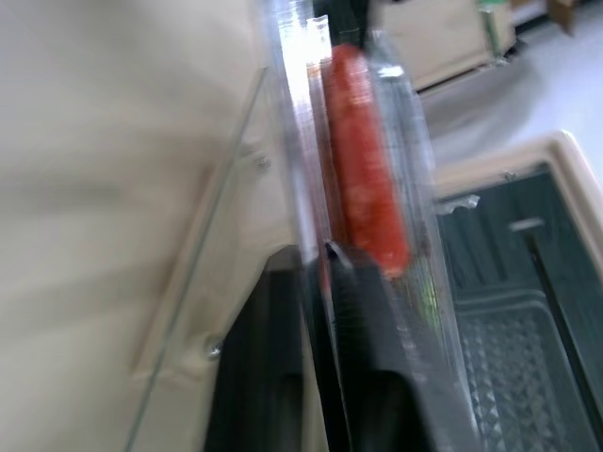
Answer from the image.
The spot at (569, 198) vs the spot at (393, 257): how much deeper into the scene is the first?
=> 0.128 m
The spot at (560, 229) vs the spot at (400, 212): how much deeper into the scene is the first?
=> 0.131 m
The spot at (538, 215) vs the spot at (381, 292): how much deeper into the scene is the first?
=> 0.192 m
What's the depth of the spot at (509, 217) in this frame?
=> 0.291 m
